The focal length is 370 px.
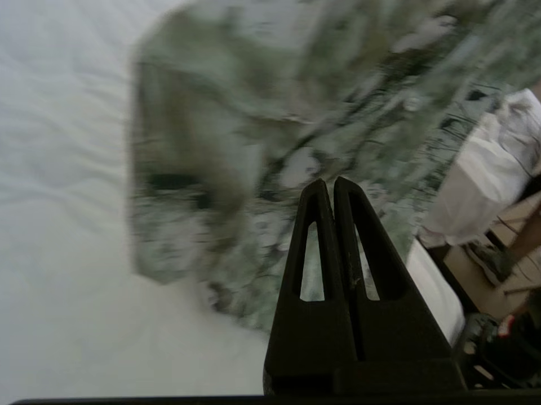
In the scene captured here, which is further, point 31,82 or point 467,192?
point 467,192

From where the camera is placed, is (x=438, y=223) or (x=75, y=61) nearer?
(x=75, y=61)

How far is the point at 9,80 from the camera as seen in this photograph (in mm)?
491

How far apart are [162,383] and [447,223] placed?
3.656ft

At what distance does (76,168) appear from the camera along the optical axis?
1.563 feet

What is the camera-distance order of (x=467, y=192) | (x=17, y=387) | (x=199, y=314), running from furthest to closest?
(x=467, y=192)
(x=199, y=314)
(x=17, y=387)

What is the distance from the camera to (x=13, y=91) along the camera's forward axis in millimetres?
486

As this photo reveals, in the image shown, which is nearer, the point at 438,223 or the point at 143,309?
the point at 143,309

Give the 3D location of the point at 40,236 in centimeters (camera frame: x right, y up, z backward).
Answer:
(-25.6, -3.8, -42.8)

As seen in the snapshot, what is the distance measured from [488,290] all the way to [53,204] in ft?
6.342

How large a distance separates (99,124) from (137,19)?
9.35 inches

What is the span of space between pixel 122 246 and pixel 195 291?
103 millimetres

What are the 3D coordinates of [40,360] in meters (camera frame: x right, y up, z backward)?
(-0.222, -0.154, -0.370)

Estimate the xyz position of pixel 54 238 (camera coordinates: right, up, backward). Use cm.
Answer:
(-24.4, -4.1, -43.4)

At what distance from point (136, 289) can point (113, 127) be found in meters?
0.229

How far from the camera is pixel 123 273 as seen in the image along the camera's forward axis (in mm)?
441

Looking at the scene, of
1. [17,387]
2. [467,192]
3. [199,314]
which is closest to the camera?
[17,387]

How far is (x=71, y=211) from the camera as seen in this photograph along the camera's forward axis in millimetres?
453

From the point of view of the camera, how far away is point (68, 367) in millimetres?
375

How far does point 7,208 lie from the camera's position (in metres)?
0.425

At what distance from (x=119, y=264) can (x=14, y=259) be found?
0.101 m

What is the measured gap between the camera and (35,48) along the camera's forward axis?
52.8 centimetres

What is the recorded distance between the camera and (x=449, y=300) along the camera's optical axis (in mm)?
634
